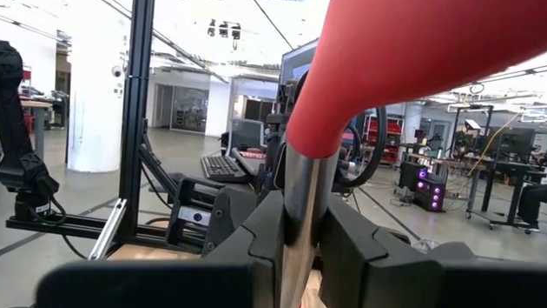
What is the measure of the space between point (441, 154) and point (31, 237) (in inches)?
226.00

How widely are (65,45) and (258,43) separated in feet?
10.887

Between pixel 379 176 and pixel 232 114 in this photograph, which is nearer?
pixel 232 114

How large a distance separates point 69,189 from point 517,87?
6.866 meters

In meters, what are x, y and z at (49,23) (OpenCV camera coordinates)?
(-3.676, -2.125, 4.628)

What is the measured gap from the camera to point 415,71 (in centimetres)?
5.4

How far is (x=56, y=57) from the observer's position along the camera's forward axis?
4866 mm

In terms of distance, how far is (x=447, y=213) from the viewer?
441.5 centimetres

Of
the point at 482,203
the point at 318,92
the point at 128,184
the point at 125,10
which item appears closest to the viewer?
the point at 318,92

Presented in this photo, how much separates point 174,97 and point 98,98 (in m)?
1.570

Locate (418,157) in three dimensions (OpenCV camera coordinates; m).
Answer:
(2.611, 0.070, 5.052)

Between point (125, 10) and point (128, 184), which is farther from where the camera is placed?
point (125, 10)

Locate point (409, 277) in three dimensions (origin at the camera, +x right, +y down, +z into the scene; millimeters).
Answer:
(21, 19, 43)

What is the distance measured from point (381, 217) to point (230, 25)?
394.6 centimetres

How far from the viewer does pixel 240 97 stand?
5.231 metres

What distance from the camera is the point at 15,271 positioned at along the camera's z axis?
6.038ft

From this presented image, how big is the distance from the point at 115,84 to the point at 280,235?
14.751 feet

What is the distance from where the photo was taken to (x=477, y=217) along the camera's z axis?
4.423m

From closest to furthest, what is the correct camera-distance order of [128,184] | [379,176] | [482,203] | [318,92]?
[318,92]
[128,184]
[482,203]
[379,176]

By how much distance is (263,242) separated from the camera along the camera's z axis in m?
0.066

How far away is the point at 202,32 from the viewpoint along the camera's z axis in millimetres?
4911

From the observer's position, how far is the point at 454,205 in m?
4.905

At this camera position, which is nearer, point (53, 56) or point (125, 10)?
point (125, 10)
